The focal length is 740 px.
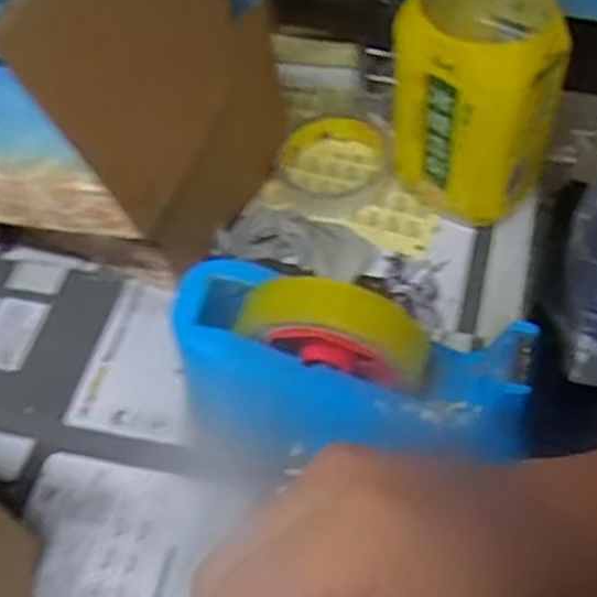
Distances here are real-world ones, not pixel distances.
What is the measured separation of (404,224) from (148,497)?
0.268 m

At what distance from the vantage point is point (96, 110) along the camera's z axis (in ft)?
1.339

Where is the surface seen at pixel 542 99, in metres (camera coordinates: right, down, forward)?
(0.151, -0.121, 0.469)

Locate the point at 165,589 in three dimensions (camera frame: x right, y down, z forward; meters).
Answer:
(-0.075, 0.163, 0.401)

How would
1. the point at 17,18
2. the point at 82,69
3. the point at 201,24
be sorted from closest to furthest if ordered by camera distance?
the point at 17,18
the point at 82,69
the point at 201,24

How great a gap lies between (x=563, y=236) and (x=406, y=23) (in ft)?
0.681

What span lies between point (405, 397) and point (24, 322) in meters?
0.283

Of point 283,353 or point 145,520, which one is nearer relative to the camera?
point 283,353

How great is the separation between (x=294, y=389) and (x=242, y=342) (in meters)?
0.036

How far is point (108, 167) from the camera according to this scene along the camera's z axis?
1.348 ft

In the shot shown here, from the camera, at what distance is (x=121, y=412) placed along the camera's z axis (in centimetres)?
47.9

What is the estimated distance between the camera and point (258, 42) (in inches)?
20.81

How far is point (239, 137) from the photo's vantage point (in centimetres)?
54.7

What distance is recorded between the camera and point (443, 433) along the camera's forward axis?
0.383 m

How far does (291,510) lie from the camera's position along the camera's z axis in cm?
19.3

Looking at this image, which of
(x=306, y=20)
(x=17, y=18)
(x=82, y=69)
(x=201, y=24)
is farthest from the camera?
(x=306, y=20)

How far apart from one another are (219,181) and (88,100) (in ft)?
0.473

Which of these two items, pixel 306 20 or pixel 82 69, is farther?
pixel 306 20

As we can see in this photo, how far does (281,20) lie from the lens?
666mm

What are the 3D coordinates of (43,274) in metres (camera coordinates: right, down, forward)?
(-0.181, -0.014, 0.554)

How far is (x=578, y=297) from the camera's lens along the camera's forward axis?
549 millimetres

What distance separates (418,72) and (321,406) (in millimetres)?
219

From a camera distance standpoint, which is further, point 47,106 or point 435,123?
point 435,123
